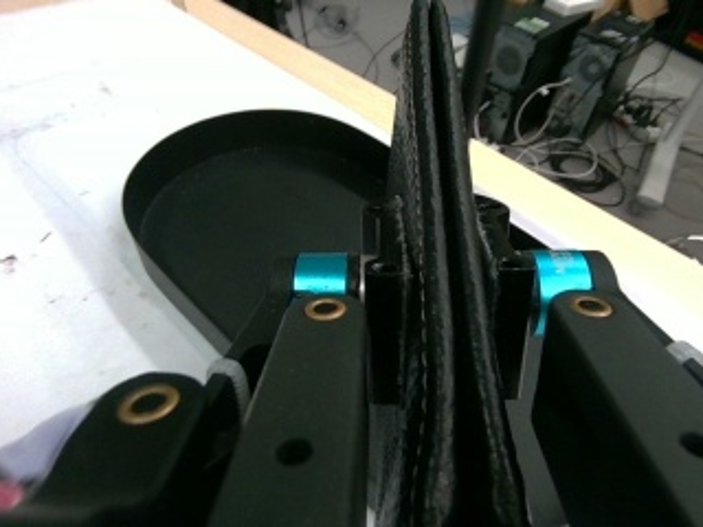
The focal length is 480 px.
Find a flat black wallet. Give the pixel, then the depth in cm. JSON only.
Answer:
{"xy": [444, 253], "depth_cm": 8.7}

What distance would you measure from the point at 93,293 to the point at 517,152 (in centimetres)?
149.3

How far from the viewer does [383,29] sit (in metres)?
2.008

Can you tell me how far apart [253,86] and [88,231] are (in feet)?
0.618

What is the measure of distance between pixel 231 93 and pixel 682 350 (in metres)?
0.383

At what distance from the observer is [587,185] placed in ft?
4.697

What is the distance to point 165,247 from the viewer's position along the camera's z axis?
0.272m

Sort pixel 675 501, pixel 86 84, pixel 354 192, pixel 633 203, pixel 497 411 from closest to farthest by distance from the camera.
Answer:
pixel 675 501 < pixel 497 411 < pixel 354 192 < pixel 86 84 < pixel 633 203

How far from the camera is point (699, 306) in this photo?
27.2 centimetres

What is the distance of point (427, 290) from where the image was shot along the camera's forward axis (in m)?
0.082

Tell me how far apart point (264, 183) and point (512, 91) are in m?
1.316

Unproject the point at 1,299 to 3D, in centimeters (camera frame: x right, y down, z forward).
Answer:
(-16.8, 1.7, 24.4)

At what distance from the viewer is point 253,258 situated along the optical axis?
0.884 ft

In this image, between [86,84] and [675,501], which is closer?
[675,501]

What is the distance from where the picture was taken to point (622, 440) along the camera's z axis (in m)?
0.051

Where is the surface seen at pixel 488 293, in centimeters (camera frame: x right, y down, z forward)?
(2.5, 0.5, 8.3)

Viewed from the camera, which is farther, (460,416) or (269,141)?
(269,141)

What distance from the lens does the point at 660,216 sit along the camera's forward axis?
52.41 inches
